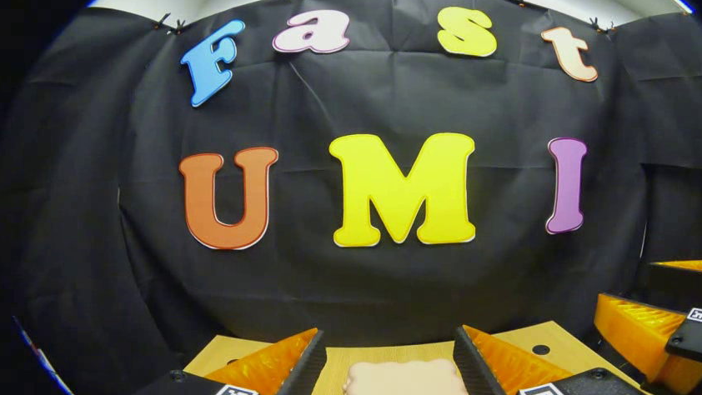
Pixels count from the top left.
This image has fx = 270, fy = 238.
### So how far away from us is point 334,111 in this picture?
619 millimeters

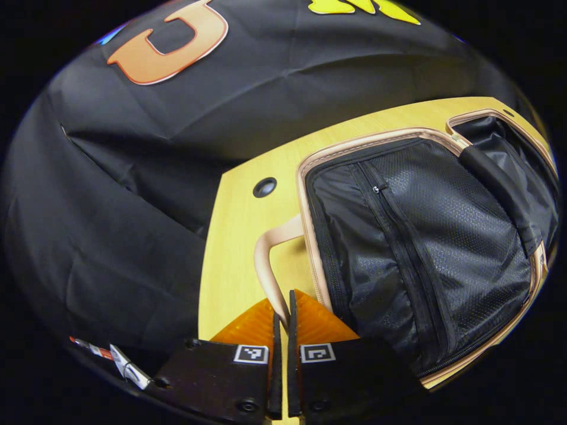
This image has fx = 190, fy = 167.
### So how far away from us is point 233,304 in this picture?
206 millimeters

